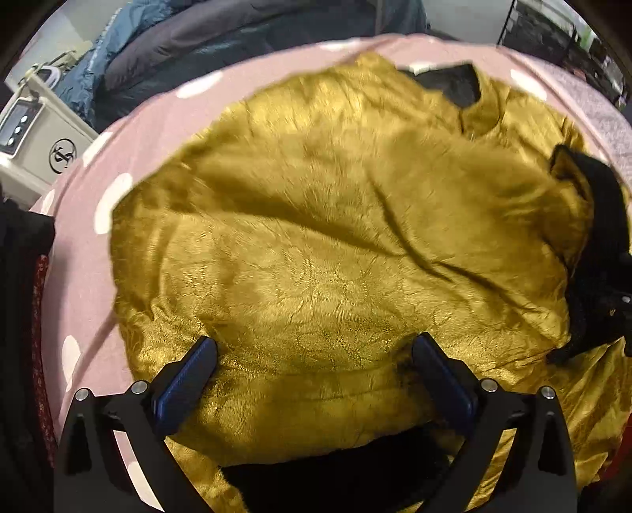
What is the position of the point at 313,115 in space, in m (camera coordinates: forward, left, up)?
(0.133, 0.001, 0.094)

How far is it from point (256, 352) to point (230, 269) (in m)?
0.04

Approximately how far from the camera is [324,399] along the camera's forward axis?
0.329 ft

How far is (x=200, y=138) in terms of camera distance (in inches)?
5.35

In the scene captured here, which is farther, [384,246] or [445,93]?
[445,93]

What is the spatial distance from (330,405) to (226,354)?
0.06 meters

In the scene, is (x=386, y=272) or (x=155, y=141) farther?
(x=155, y=141)

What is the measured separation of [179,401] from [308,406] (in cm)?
5.8

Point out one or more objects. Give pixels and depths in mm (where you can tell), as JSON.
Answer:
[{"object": "pink bed sheet", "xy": [79, 276]}, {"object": "large gold brocade garment", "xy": [316, 237], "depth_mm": 118}]

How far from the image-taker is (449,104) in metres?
0.15

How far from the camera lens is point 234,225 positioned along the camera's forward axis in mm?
124

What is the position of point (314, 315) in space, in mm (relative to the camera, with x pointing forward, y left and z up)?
(110, 0, -24)

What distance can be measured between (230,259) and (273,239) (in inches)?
0.97

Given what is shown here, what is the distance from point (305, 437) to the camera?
9.4 centimetres

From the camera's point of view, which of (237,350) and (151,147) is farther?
(151,147)

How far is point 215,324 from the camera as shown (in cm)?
11.3

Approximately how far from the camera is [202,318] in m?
0.11

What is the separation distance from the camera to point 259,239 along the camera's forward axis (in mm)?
121
